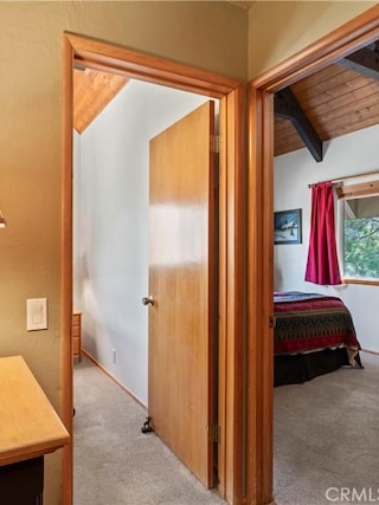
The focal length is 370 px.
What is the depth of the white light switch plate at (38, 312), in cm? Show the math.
Edge pixels: (36, 298), (36, 331)
Real size ≈ 12.5 cm
Size in the image = 331 - 298 = 33 px
Distance = focal length × real size / size in the image = 370 × 12.5 / 33 = 140.2 cm
